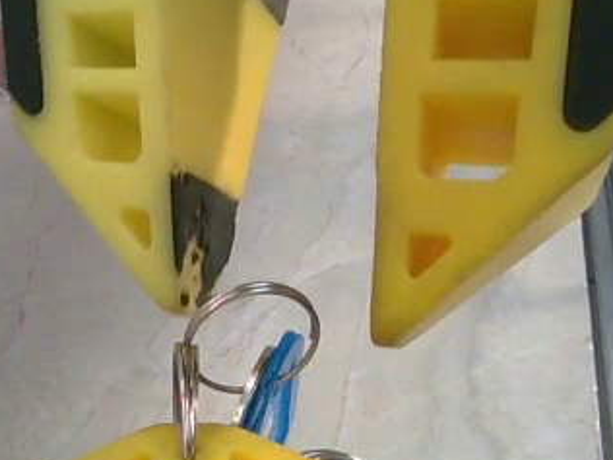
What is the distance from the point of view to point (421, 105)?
9.1 cm

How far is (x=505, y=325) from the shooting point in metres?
0.334

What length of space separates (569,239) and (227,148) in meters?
0.280

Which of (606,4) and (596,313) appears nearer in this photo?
(606,4)

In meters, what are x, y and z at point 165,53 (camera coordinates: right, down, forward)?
(-0.019, -0.023, 0.098)

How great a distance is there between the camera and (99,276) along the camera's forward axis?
34.1 centimetres

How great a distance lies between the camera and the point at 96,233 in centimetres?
35.8

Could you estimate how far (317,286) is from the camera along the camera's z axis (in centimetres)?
34.3

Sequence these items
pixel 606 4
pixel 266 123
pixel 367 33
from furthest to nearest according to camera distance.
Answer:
pixel 367 33
pixel 266 123
pixel 606 4

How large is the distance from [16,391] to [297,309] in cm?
12.2

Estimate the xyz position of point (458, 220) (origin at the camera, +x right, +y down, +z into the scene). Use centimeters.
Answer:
(1.7, -0.1, 9.2)

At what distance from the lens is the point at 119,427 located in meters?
0.293

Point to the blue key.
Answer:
(278,377)

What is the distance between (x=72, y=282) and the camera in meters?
0.338

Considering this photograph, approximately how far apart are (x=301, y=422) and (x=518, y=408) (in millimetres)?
82

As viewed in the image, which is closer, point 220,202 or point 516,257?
point 516,257

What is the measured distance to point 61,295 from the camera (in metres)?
0.333

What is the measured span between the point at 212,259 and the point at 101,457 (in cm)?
4.2
